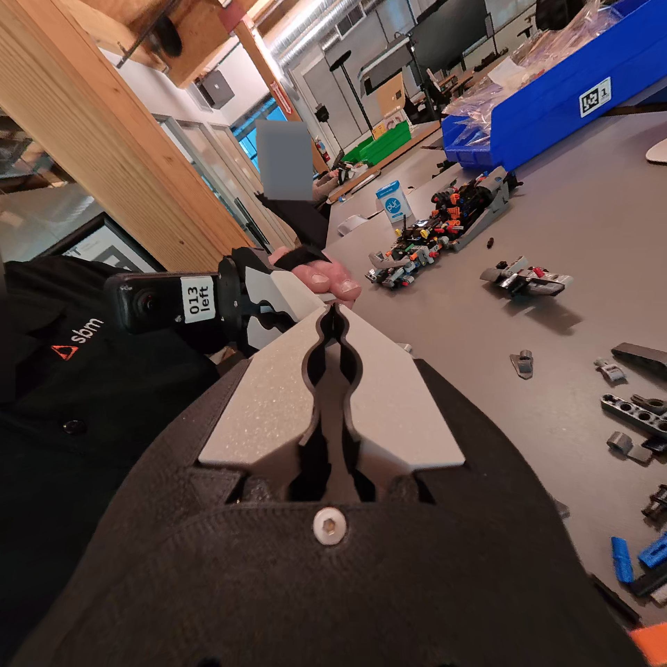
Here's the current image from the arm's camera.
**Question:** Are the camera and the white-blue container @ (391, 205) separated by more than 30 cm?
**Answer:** yes

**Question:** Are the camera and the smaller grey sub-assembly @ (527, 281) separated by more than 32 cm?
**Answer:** no

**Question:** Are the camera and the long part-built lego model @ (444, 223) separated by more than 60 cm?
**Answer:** no

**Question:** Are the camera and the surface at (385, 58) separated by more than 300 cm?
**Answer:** no

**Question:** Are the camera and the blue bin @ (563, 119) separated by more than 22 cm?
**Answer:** yes

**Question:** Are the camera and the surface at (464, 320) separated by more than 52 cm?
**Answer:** no

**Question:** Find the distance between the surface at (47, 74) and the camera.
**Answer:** It's 51.5 cm away.

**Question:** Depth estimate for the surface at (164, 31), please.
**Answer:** The surface at (164, 31) sits about 364.8 cm away.

